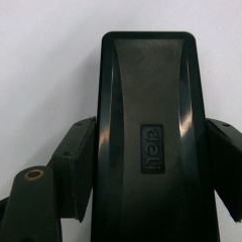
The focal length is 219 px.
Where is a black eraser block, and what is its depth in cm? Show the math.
Pixel: (149, 140)
Opposite edges: (98, 137), (205, 137)
Apparent size = 205 - 98 = 107 px
True size: about 4.1 cm
Distance from the camera = focal length * true size / apparent size = 219 * 4.1 / 107 = 8.4 cm
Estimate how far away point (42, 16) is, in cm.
15.0
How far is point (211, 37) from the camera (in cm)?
14.6
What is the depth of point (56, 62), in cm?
14.1
